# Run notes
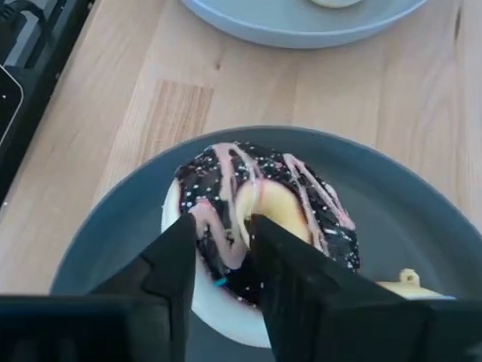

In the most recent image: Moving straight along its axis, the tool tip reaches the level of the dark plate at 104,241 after 36 mm.
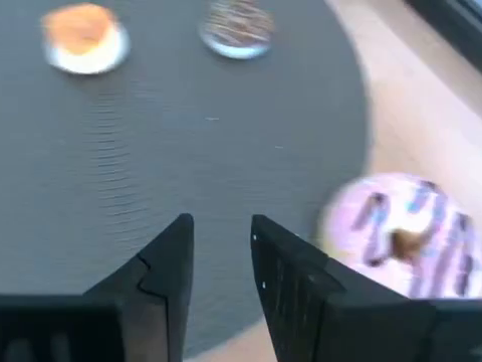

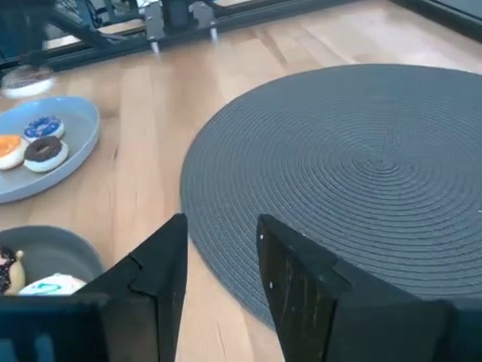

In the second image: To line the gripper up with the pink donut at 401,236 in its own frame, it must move 28 mm down.
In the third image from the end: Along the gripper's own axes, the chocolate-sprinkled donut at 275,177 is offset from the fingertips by 19 mm to the right, 14 mm up and 17 mm forward.
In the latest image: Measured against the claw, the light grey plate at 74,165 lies left.
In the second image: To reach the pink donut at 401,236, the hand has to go right.
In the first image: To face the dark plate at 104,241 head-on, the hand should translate 52 mm to the left and 24 mm down.
